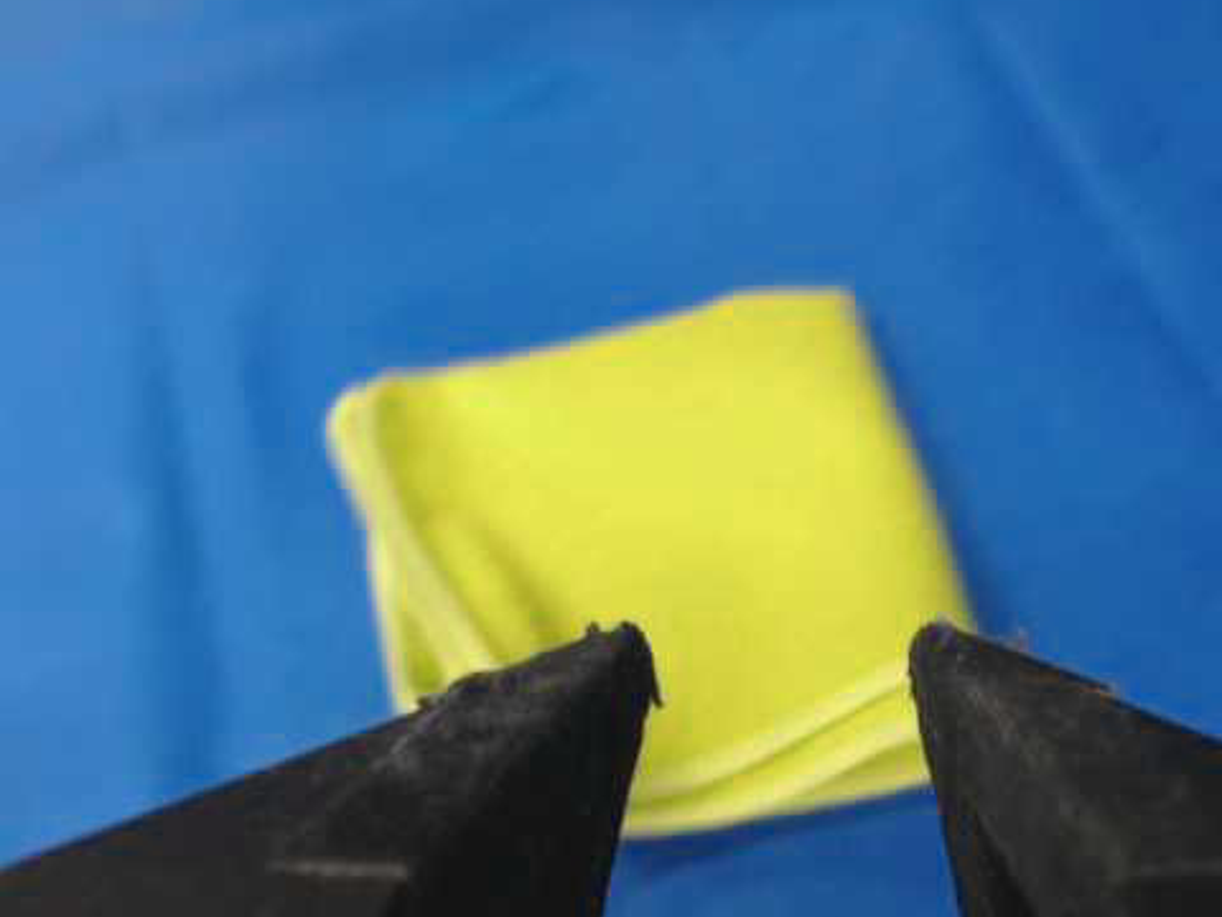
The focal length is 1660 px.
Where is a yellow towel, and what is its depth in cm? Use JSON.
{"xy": [698, 475], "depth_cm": 42.5}
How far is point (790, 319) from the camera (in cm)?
45.4
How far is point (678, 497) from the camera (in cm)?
42.1
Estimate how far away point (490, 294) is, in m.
0.475
